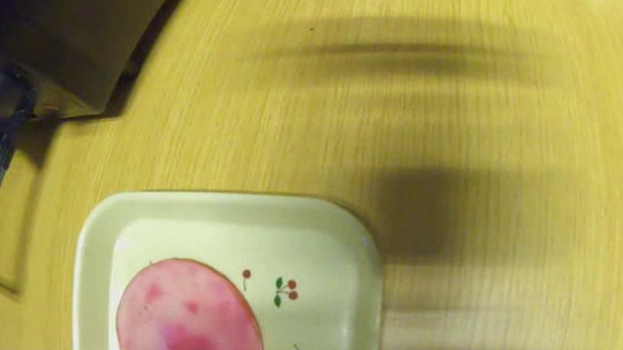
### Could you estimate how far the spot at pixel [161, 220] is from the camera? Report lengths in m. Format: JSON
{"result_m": 0.179}

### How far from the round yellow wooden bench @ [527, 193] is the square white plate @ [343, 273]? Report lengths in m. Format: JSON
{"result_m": 0.087}

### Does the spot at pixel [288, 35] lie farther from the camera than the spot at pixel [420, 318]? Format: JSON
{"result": true}

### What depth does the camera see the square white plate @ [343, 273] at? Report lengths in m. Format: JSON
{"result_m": 0.148}

